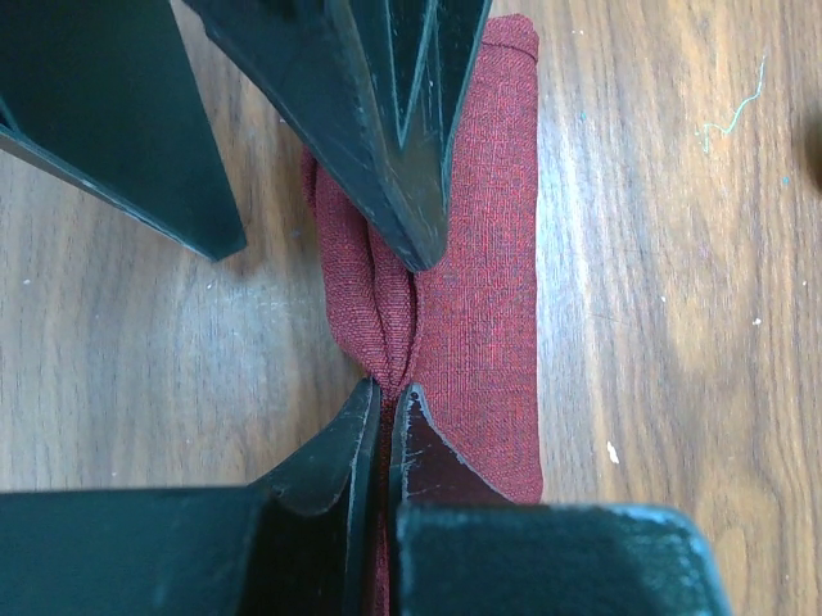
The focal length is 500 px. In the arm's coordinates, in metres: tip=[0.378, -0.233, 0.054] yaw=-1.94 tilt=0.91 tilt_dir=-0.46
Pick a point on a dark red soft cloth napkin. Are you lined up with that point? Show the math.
Dark red soft cloth napkin: pixel (450, 327)
Where the gripper would land if lowered straight down: (384, 384)
Error right in the picture ≈ 0.017 m
Error up in the picture ≈ 0.019 m
Picture right, in the arm's axes = (cos(yaw), sin(yaw)) = (cos(-1.94), sin(-1.94)) = (-0.361, -0.933)
Picture up, in the arm's axes = (-sin(yaw), cos(yaw)) = (0.933, -0.361)
Move = error right * picture right + error up * picture up = 0.017 * (-0.361, -0.933) + 0.019 * (0.933, -0.361) = (0.012, -0.023) m
New position = tip + move = (0.378, -0.233) + (0.012, -0.023) = (0.390, -0.256) m
Length of the move = sqrt(0.012^2 + (-0.023)^2) = 0.026 m
Lined up (within 0.02 m)? 0.026 >= 0.02, so no
